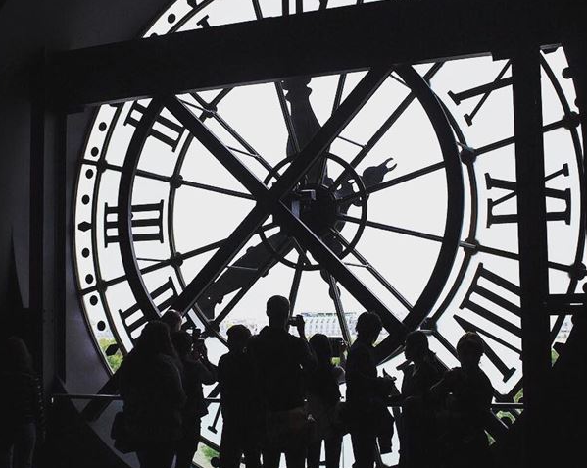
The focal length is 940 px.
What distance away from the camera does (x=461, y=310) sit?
213 inches

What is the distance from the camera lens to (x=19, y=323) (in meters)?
5.88

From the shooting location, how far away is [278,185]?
548 centimetres

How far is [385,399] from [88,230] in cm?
268

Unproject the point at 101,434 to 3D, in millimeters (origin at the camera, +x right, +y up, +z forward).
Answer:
(-1185, -1235, 5831)

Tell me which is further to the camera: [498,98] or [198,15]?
[198,15]

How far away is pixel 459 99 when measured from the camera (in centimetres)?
535

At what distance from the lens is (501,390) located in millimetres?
5269

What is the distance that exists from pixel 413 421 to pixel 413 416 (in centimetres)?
2

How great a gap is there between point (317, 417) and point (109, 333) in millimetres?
2286

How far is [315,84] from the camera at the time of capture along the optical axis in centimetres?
583

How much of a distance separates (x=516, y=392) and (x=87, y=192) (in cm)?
308

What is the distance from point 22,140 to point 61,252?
29.8 inches

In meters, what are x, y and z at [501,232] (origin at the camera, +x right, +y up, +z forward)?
(1.18, 0.01, 5.29)

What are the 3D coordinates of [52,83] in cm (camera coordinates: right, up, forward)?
(-153, 95, 601)

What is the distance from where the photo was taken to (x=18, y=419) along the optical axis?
15.9ft

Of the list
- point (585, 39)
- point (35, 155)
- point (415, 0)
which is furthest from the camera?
point (35, 155)

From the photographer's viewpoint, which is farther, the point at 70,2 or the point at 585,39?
the point at 70,2

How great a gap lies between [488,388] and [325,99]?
2.48 metres

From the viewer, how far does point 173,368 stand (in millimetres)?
4366

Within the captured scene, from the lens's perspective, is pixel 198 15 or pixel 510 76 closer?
pixel 510 76

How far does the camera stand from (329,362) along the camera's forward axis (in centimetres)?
458

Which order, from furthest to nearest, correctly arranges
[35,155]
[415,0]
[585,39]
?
[35,155] → [415,0] → [585,39]
